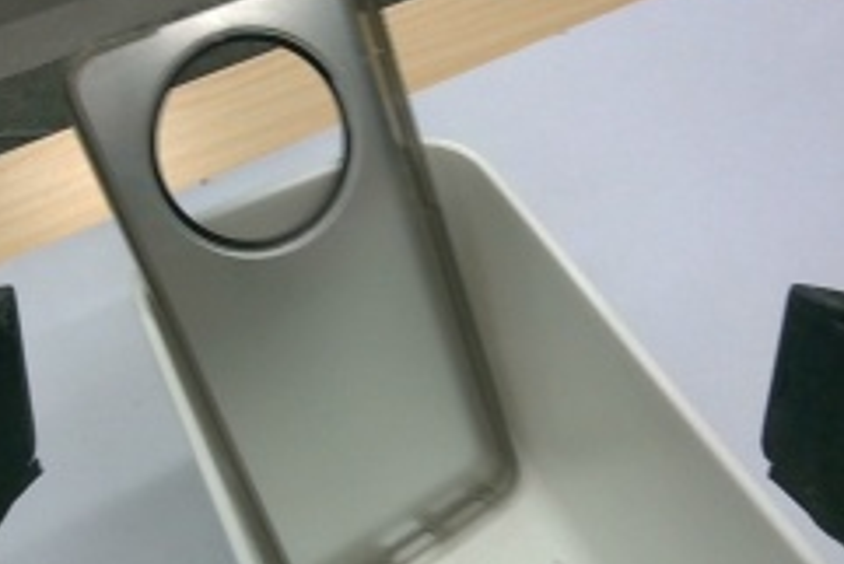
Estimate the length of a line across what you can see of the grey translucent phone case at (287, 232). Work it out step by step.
Actual span ≈ 16.2 cm
Edges: (208, 13), (405, 557)
Span in pixels = √((405 − 208)² + (557 − 13)²) = 579 px
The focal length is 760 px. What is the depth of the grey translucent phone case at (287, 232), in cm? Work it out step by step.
Distance from the camera = focal length × actual span ÷ span in pixels = 760 × 16.2 ÷ 579 = 21.3 cm
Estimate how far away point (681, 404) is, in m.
0.152
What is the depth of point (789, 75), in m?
0.359
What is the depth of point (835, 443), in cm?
8.1
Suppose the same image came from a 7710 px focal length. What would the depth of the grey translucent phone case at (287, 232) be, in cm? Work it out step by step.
Distance from the camera = focal length × actual span ÷ span in pixels = 7710 × 16.2 ÷ 579 = 215.7 cm
